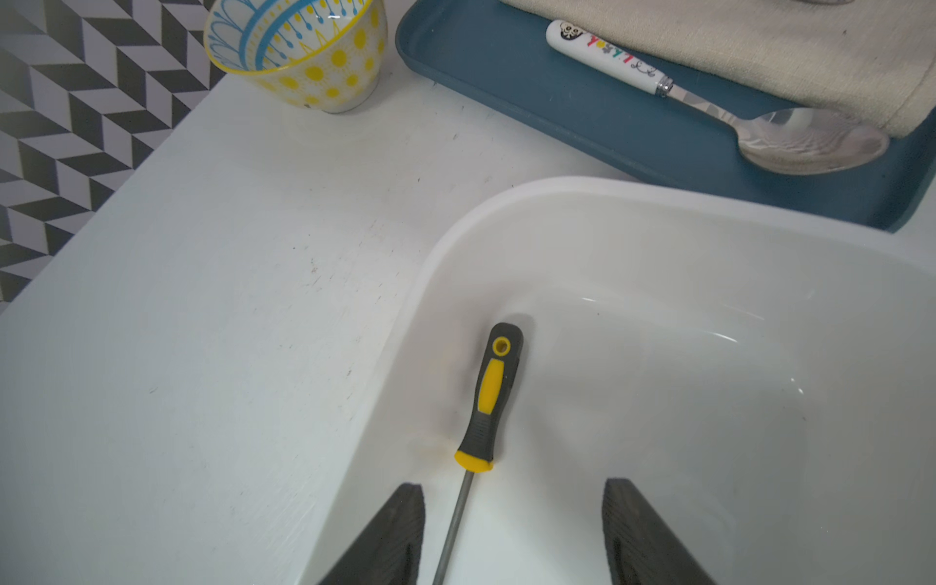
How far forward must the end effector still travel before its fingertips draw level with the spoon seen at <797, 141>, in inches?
It's 4.2 in.

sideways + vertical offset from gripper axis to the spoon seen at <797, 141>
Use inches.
Needs 5.4 in right and 3.3 in up to point at the spoon seen at <797, 141>.

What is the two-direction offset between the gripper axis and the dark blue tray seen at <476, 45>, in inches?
Go 0.6 in left and 5.4 in up.

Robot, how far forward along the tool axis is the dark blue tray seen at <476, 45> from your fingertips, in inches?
8.7 in along the approach axis.

